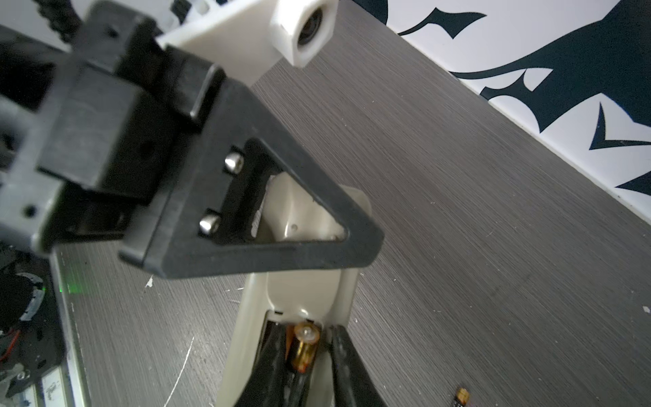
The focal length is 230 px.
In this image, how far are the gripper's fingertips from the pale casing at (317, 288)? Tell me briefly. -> Right now, the pale casing at (317, 288) is 1.9cm from the gripper tips.
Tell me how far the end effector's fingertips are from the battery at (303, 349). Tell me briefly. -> The separation between the fingertips and the battery at (303, 349) measures 0.6cm.
